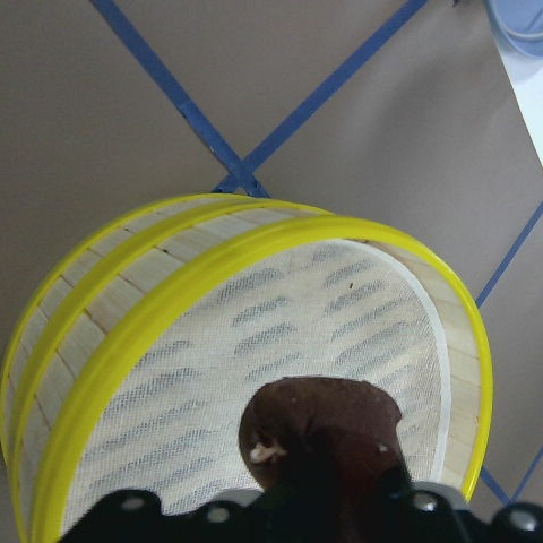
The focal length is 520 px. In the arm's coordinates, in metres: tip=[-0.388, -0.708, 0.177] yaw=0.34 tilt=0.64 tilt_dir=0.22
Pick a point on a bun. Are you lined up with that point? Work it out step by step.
Bun: pixel (321, 425)
Going straight down, the gripper lands at: (196, 360)
Offset right in the image ~ -0.020 m, after correcting for the viewing angle (in raw pixels, the point is right of the landing spot)
Offset up in the image ~ 0.023 m, after correcting for the viewing angle (in raw pixels, the point is below the landing spot)
Image right, in the arm's axes = (cos(yaw), sin(yaw)) = (cos(0.34), sin(0.34)) = (0.943, 0.333)
Image up, in the arm's axes = (-sin(yaw), cos(yaw)) = (-0.333, 0.943)
Move = offset right * image right + offset up * image up = -0.020 * (0.943, 0.333) + 0.023 * (-0.333, 0.943) = (-0.027, 0.015) m
New position = tip + move = (-0.388, -0.708) + (-0.027, 0.015) = (-0.415, -0.693) m
Length of the move = sqrt((-0.027)**2 + 0.015**2) = 0.031 m
Lined up (within 0.02 m)? 0.031 >= 0.02, so no
